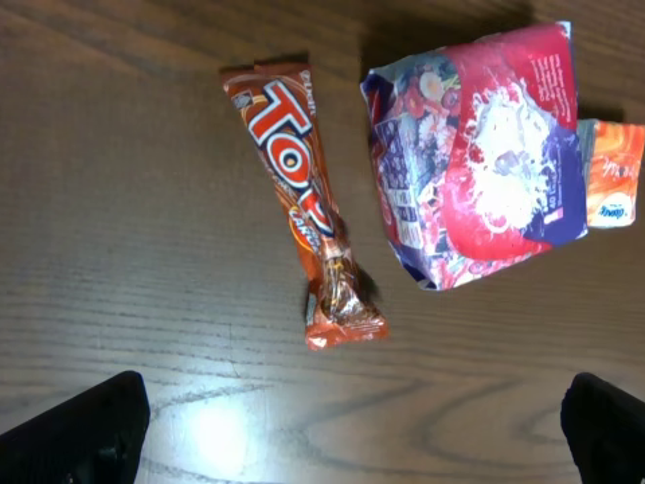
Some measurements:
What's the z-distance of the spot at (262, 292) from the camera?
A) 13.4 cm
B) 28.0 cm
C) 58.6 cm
B
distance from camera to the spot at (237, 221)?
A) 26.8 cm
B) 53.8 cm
A
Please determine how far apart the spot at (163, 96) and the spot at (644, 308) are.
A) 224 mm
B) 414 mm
B
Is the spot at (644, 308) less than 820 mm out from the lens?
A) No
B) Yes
B
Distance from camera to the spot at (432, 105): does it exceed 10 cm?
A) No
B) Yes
B
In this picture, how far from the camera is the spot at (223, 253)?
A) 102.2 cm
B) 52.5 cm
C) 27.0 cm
C
